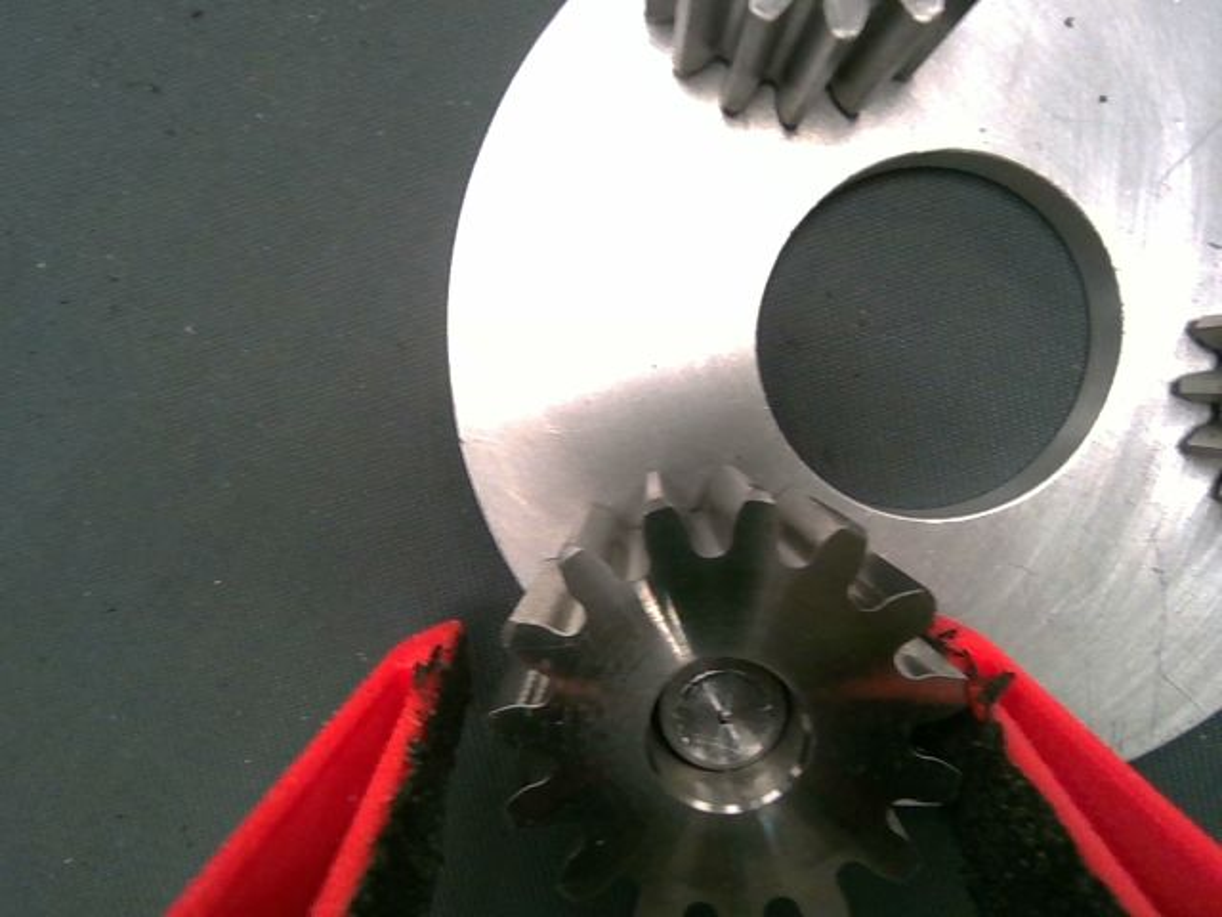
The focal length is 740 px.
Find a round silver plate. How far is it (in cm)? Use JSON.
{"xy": [631, 214], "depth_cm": 10.1}
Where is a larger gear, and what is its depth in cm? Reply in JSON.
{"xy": [722, 682], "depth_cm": 7.6}
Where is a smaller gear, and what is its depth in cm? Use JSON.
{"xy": [799, 46], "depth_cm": 8.5}
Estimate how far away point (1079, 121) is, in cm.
9.9
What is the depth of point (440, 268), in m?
0.11
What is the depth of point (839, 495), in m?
0.10
